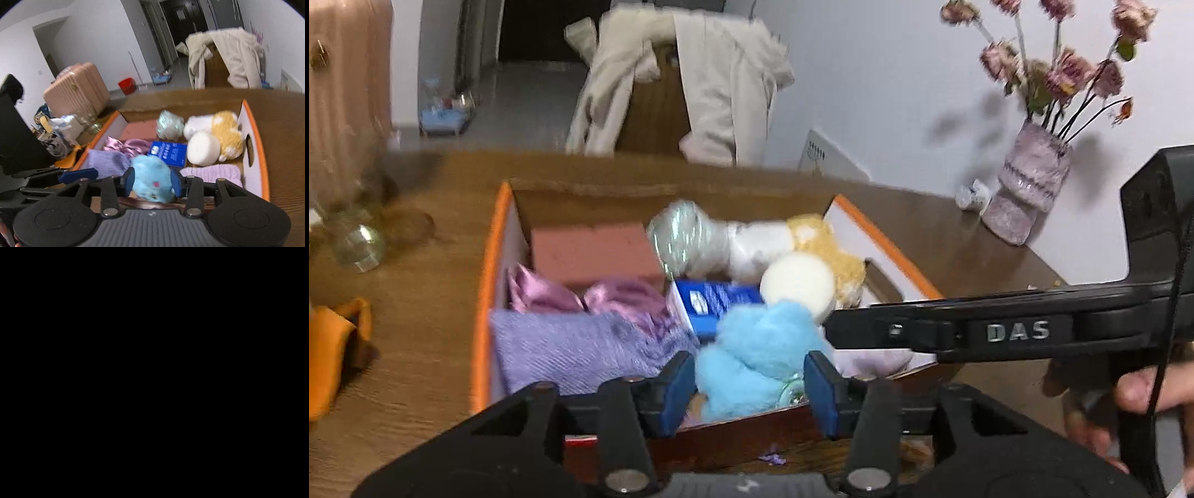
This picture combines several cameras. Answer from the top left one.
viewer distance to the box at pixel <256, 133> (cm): 18
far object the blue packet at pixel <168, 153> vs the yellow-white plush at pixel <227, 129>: blue packet
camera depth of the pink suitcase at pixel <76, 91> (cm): 48
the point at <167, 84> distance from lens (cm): 258
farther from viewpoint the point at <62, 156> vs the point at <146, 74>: point at <146, 74>
